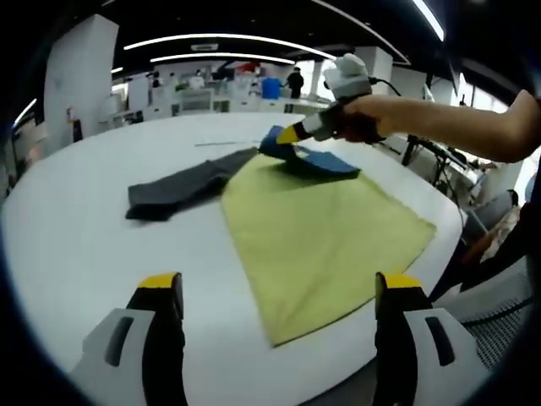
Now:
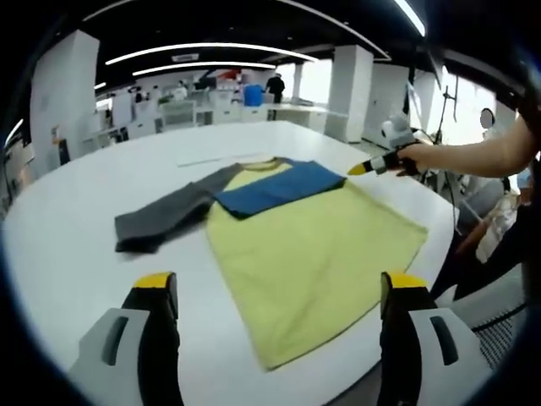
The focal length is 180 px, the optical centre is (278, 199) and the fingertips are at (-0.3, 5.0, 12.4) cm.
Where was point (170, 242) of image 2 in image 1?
[184, 211]
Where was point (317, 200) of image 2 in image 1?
[330, 187]
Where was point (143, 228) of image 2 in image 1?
[156, 197]
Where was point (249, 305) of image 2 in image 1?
[260, 278]
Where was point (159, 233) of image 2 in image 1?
[173, 202]
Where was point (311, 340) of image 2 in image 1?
[318, 319]
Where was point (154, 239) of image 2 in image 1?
[167, 208]
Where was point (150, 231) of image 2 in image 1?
[163, 200]
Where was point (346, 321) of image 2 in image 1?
[352, 304]
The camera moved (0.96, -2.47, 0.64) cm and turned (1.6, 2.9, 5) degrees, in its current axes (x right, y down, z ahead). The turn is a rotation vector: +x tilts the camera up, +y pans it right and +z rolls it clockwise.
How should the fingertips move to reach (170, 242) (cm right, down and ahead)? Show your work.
Same point in image 1: (184, 211)
Lens distortion: too large to triangulate
Depth by eye ≈ 23.3 cm
Right of the camera ≈ -16.3 cm
Down from the camera ≈ 6.5 cm
From the fingertips = (right, down, depth) − fingertips = (-16.3, 6.5, 23.3) − (-0.3, 5.0, 12.4) = (-16.0, 1.5, 10.9) cm
Is that point where the fingertips would close? no
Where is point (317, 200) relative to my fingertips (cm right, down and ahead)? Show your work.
Same point in image 1: (330, 187)
Lens distortion: small
Without the rotation = (330, 187) rotated by (-1.6, -2.9, -5) degrees = (319, 188)
Shift in y = 188 − 200 = -12 px
Pixels from centre = 188 − 199 = -11 px
Depth = (focal length × move down − pixels from centre × move ahead) ÷ shift = (180 × (-2.47) − (-11) × 0.64) ÷ (-12) = (-444.6 − (-7.04)) ÷ (-12) = -437.56 ÷ (-12) = 36.5 cm
Right of the camera ≈ 8.1 cm
Down from the camera ≈ 0.1 cm
From the fingertips = (right, down, depth) − fingertips = (8.1, 0.1, 36.5) − (-0.3, 5.0, 12.4) = (8.4, -4.9, 24.1) cm
Is that point where the fingertips would close? no
